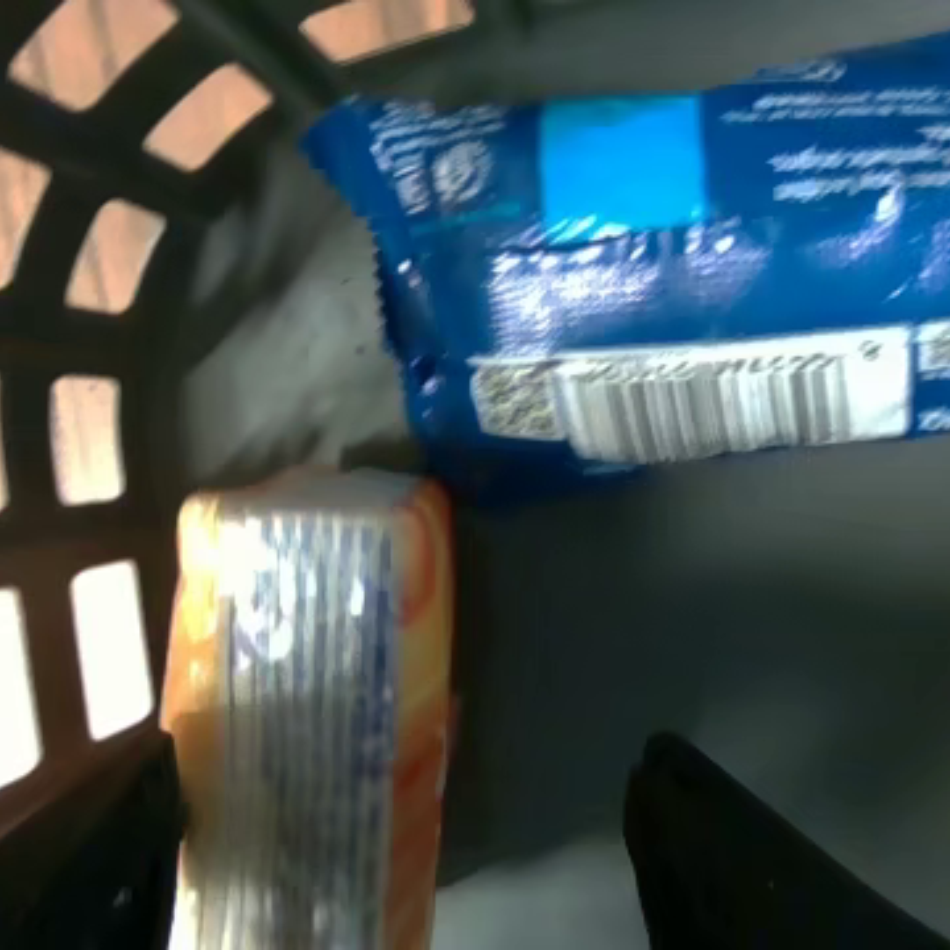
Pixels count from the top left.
**Would the NumPy slice img[:, :img.shape[1] // 2] include the orange-and-white packet @ (x=315, y=713)?**
Yes.

**If this image were projected onto a see-through screen, is the blue packet @ (x=790, y=236) on the left or right for viewers behind the screen?**
Left.

**Sweeping your gaze from the left side of the picture, which of the blue packet @ (x=790, y=236) or the orange-and-white packet @ (x=315, y=713) would you notice later?**
The blue packet.

